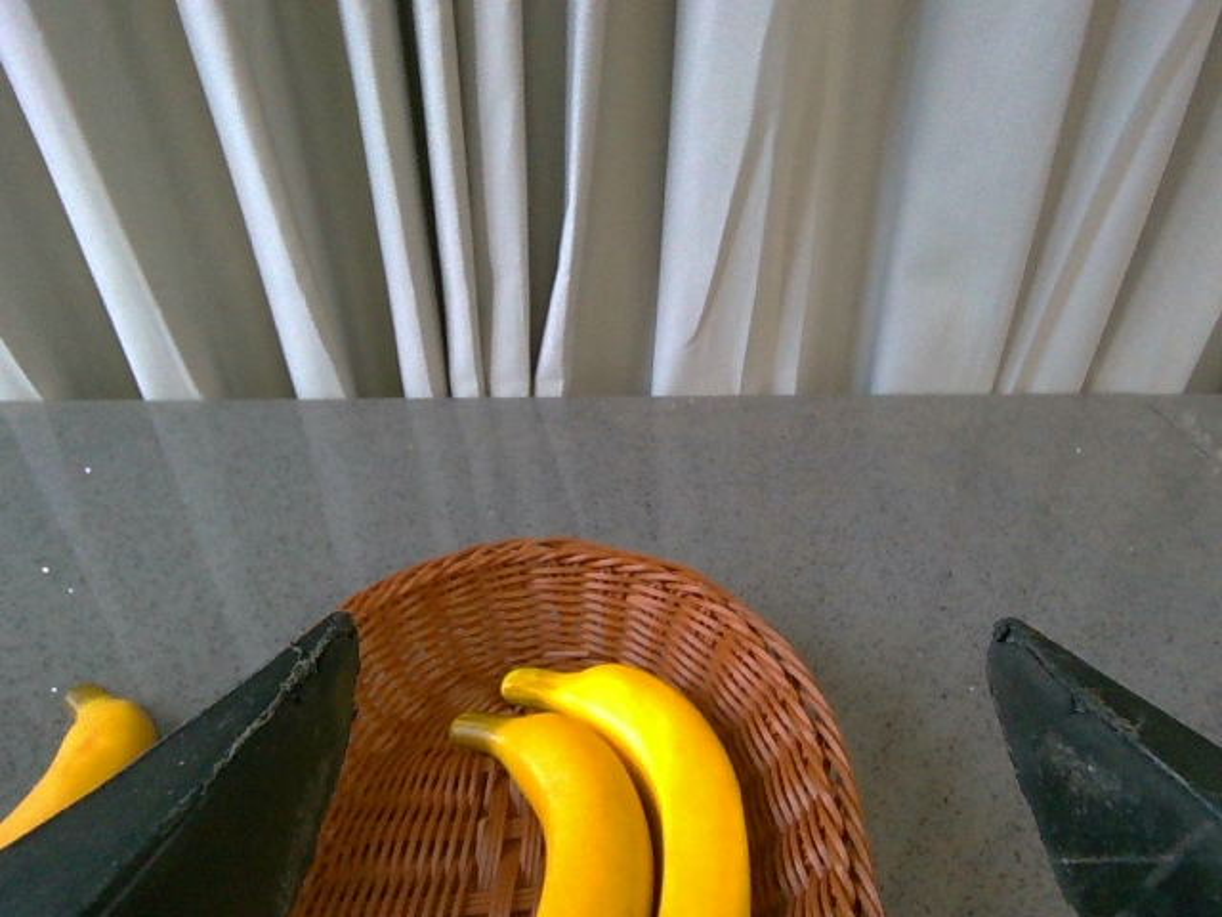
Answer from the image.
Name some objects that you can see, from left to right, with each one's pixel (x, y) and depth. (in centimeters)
yellow banana: [107, 732]; 33.5 cm
white curtain: [201, 199]; 60.7 cm
brown wicker basket: [421, 824]; 31.9 cm
yellow banana: [589, 809]; 27.7 cm
yellow banana: [686, 778]; 28.9 cm

